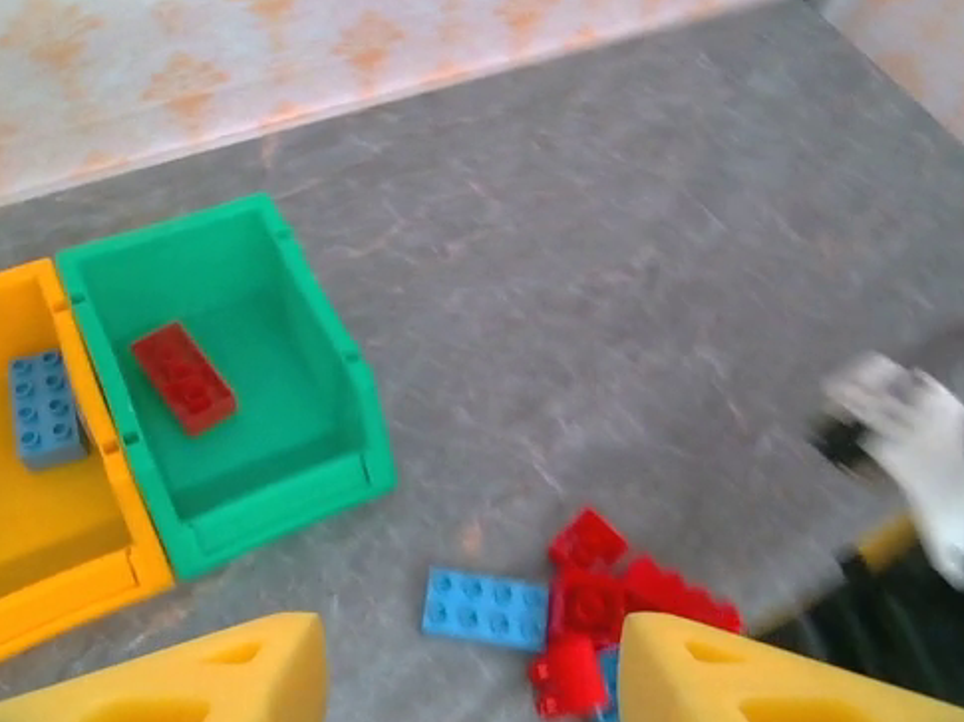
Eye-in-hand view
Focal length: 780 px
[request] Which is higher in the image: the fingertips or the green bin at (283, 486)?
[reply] In the image, the green bin at (283, 486) appears higher than the fingertips.
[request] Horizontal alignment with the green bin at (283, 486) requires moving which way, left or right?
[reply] Should be left.
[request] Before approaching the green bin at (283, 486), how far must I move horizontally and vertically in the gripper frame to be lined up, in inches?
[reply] Aligning the claw with the green bin at (283, 486) in the gripper's own frame takes 3.7 inches left and 6.3 inches down.
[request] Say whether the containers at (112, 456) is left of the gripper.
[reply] yep
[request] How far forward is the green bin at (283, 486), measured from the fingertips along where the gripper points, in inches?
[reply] Roughly 10.1 inches.
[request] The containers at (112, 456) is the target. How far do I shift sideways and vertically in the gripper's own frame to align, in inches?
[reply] The gripper should go 6.5 inches left and 5.0 inches down.
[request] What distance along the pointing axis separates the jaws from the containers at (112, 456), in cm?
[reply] Roughly 23.3 centimetres.
